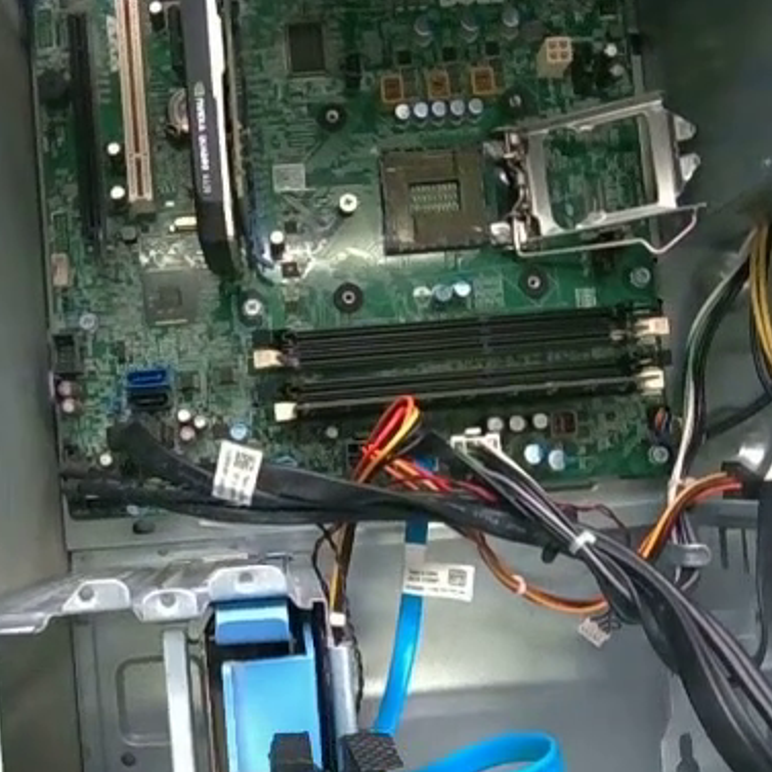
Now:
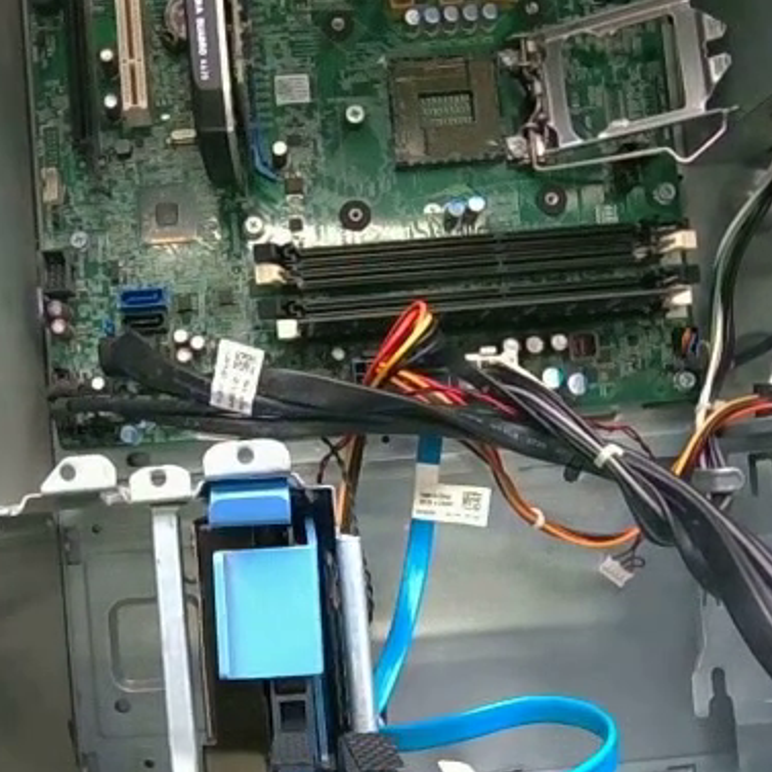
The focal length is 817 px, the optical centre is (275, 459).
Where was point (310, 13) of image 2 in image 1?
[306, 105]
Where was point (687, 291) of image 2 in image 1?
[659, 376]
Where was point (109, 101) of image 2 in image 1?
[116, 192]
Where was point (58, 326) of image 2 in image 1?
[68, 405]
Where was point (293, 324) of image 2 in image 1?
[290, 408]
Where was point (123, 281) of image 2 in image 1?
[129, 360]
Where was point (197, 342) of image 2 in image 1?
[199, 422]
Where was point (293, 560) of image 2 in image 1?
[293, 668]
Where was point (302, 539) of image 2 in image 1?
[300, 648]
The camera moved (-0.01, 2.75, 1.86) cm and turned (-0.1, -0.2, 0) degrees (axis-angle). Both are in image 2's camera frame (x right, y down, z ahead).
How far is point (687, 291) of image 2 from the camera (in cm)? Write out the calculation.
Match in image 1: (659, 376)
Lens distortion: small
Without the rotation = (659, 376) rotated by (0.1, 0.2, 0) degrees = (663, 374)
Shift in y = 374 - 291 = 83 px
Pixels from centre = 374 - 459 = -85 px
Depth = (focal length * move down - pixels from centre * move ahead) / shift = (817 * 2.75 - (-85) * 1.86) / 83 = (2246.75 - (-158.1)) / 83 = 2404.85 / 83 = 29.0 cm
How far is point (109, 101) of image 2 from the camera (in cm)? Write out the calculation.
Match in image 1: (116, 192)
Lens distortion: small
Without the rotation = (116, 192) rotated by (0.1, 0.2, 0) degrees = (119, 191)
Shift in y = 191 - 101 = 90 px
Pixels from centre = 191 - 459 = -268 px
Depth = (focal length * move down - pixels from centre * move ahead) / shift = (817 * 2.75 - (-268) * 1.86) / 90 = (2246.75 - (-498.48)) / 90 = 2745.23 / 90 = 30.5 cm
